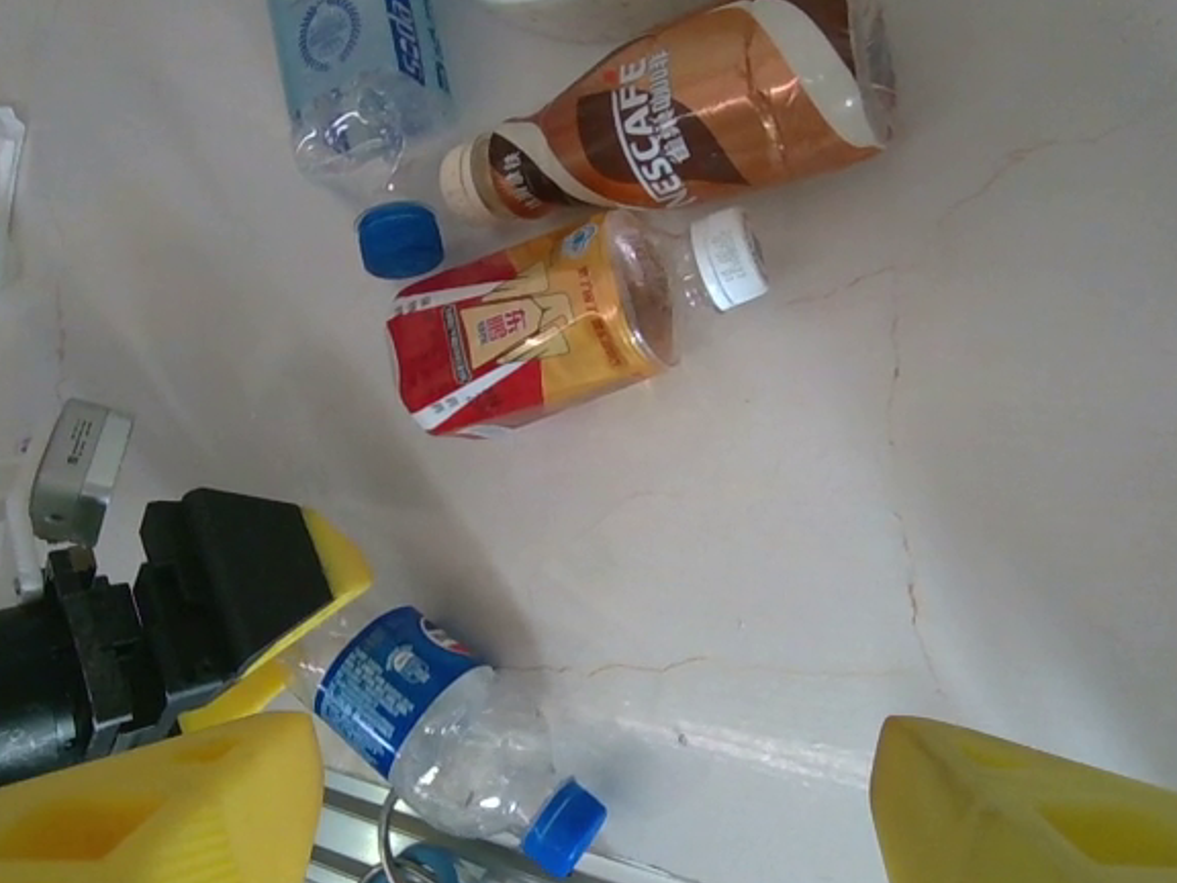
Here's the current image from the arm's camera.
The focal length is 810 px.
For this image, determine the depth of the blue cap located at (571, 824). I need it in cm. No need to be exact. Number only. 28
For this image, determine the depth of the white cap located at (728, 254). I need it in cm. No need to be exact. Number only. 25
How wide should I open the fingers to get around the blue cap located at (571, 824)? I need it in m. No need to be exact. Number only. 0.02
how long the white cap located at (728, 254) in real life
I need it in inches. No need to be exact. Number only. 1
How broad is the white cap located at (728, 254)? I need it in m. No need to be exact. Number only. 0.02
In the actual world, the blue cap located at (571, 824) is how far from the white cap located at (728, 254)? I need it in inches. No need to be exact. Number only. 8
